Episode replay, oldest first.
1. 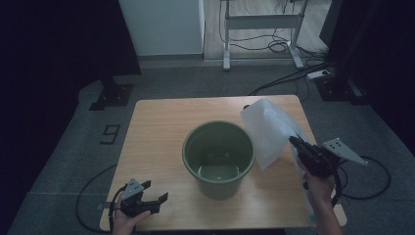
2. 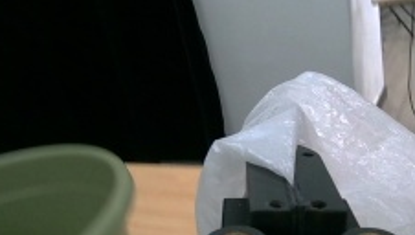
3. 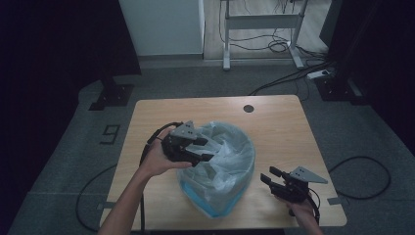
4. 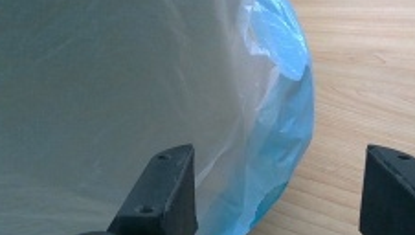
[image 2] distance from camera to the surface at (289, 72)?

Around 189 centimetres.

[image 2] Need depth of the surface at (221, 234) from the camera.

Around 7 centimetres.

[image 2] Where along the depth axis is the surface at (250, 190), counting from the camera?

Around 9 centimetres.

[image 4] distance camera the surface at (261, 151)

Around 15 centimetres.

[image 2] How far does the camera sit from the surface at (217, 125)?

Around 205 centimetres.

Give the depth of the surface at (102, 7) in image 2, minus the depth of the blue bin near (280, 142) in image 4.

144 centimetres.

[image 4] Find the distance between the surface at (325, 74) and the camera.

Around 33 centimetres.

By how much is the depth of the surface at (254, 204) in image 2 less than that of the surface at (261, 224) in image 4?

13 centimetres.

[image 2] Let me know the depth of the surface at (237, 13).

Around 188 centimetres.

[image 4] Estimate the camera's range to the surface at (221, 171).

Around 15 centimetres.

